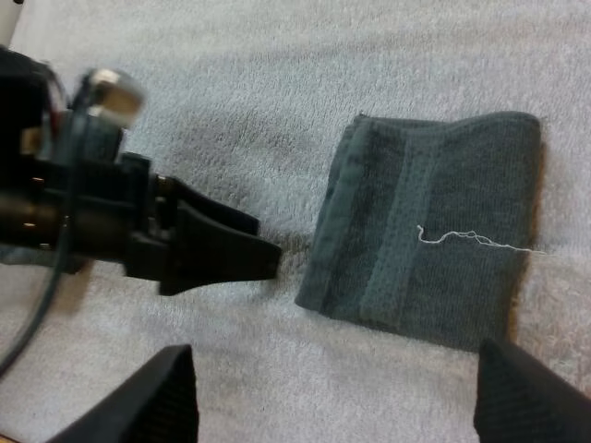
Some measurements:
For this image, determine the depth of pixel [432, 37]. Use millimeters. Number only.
408
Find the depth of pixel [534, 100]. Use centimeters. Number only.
36.4
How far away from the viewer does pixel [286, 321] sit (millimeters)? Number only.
416
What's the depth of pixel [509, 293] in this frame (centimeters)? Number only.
34.3
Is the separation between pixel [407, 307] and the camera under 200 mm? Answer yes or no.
No
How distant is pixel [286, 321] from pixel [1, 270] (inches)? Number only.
13.7
